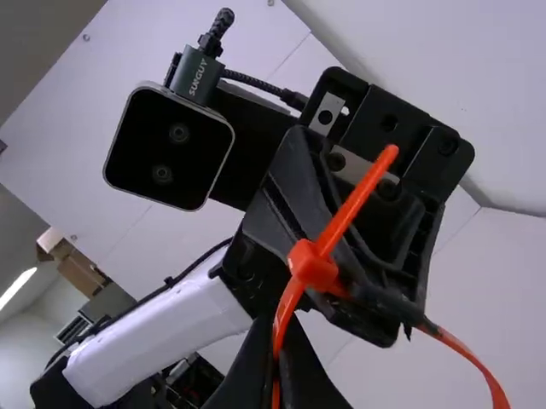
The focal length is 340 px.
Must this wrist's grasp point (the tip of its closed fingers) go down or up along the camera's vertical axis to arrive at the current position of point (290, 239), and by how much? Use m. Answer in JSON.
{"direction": "up", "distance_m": 0.026}

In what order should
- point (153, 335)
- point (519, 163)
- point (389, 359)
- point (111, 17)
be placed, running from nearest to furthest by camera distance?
1. point (153, 335)
2. point (519, 163)
3. point (389, 359)
4. point (111, 17)

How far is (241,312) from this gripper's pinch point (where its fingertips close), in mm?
153

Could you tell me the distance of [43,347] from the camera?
392.3cm

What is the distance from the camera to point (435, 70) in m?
0.598

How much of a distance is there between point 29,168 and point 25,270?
12.150 feet

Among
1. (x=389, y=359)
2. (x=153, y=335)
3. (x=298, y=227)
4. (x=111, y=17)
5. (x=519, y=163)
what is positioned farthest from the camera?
(x=111, y=17)

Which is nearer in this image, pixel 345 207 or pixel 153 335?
pixel 345 207

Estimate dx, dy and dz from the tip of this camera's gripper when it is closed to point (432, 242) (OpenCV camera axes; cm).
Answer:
(4.7, -2.5, 0.4)

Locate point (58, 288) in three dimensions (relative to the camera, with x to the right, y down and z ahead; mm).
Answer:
(-2717, 1009, 4175)

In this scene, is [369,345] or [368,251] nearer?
[368,251]

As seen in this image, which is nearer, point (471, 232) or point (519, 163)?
point (519, 163)

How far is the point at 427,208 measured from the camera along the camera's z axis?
121mm

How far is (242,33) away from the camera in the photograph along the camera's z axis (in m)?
0.766

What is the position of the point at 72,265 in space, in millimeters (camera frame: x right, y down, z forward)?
(-1640, 463, 2693)

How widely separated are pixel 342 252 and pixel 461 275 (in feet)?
2.513

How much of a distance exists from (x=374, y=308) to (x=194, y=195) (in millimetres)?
96

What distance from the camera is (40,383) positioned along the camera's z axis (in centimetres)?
27.6

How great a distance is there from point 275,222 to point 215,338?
0.188 m

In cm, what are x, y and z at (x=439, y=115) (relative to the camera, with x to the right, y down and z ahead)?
(35.1, -19.7, 70.5)

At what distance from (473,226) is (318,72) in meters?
0.527

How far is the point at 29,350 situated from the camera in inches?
150.11

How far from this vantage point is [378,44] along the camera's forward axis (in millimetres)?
674

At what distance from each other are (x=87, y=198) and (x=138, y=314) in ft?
2.068

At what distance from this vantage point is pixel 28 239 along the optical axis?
10.892 feet

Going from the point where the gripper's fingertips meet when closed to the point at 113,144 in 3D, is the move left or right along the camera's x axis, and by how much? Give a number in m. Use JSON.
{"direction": "left", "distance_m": 0.061}

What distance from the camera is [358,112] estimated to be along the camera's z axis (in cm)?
13.4
